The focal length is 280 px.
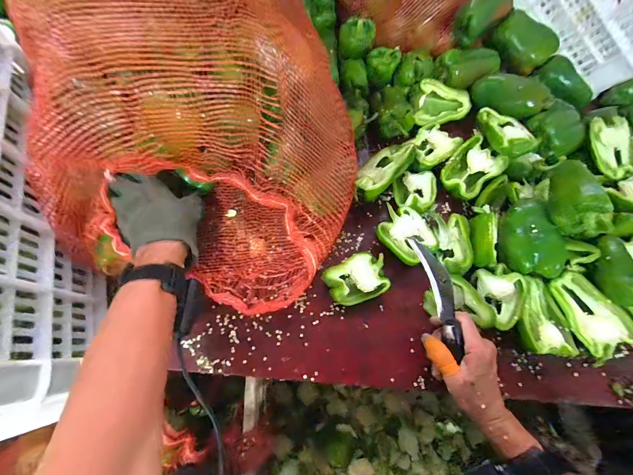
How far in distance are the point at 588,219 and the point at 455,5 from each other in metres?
0.435

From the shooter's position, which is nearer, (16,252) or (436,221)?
(16,252)

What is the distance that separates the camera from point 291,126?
40.1cm

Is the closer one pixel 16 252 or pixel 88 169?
pixel 16 252

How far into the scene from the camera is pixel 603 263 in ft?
1.294

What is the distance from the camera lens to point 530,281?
0.407m

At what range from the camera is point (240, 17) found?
1.114 ft

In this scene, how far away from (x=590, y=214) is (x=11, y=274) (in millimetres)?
681

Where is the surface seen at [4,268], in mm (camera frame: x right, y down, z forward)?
(-325, 32, 293)

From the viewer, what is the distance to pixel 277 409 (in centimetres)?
53.8

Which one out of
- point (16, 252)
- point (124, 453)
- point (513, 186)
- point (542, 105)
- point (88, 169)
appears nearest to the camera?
point (124, 453)

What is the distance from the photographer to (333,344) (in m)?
0.395

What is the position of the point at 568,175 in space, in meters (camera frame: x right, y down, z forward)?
(0.318, -0.078, 0.354)

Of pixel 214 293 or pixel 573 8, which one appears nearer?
pixel 214 293

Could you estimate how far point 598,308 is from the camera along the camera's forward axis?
37.4 centimetres

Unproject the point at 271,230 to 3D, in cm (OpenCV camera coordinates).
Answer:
(-7.3, -1.2, 45.9)

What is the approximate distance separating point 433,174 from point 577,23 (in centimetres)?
41.3

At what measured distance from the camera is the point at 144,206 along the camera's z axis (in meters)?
0.359

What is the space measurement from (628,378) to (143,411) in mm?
578

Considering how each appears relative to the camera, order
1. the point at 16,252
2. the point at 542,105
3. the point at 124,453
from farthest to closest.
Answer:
the point at 542,105, the point at 16,252, the point at 124,453

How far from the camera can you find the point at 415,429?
18.55 inches

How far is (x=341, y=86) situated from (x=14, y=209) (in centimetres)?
51.7

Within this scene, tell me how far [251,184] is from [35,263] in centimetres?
27.5
